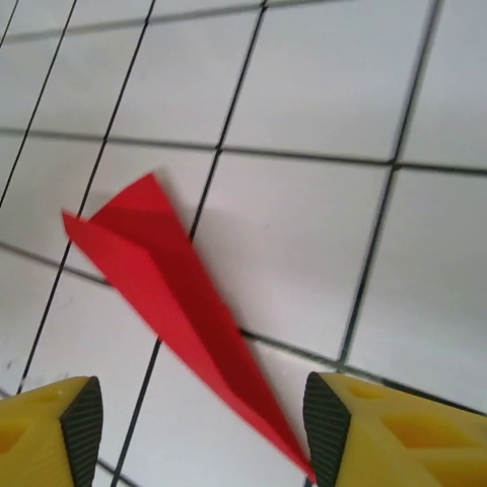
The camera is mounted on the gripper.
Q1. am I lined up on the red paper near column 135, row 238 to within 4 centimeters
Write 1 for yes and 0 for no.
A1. 0

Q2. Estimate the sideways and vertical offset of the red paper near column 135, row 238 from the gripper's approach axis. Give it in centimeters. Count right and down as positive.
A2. -3.9, 3.5

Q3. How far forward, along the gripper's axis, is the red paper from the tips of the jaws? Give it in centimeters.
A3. 15.9

